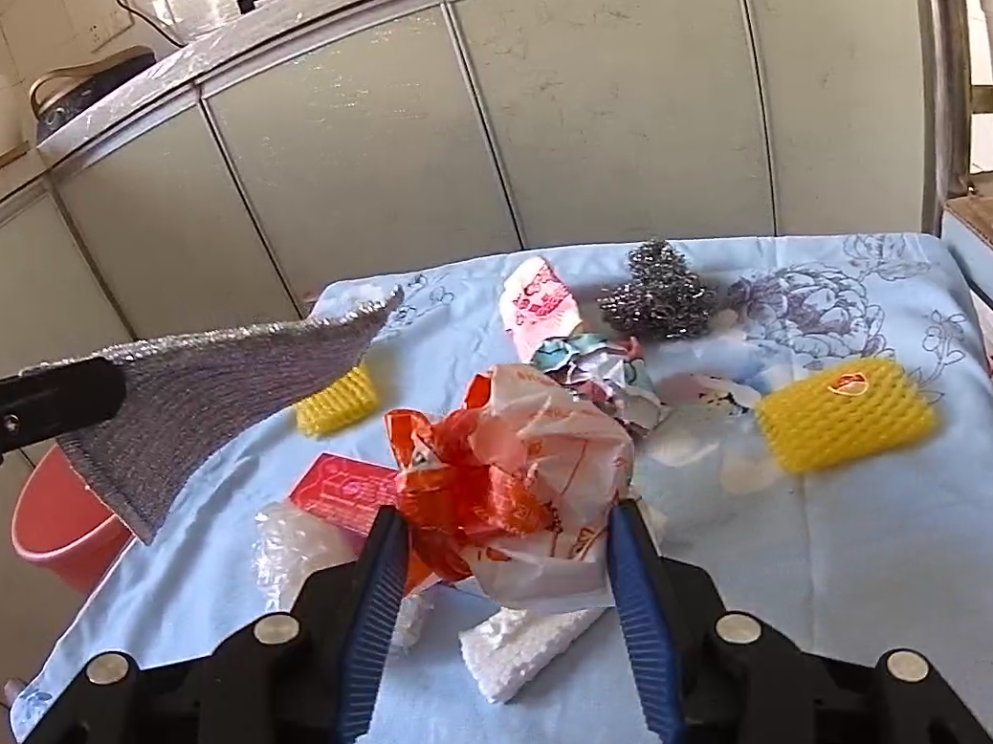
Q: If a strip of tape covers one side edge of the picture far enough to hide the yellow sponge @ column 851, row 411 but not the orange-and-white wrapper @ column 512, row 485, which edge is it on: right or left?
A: right
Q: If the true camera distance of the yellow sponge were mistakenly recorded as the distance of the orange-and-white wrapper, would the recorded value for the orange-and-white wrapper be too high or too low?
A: too high
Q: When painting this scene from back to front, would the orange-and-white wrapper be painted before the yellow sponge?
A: no
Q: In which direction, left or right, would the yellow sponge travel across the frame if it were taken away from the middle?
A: right
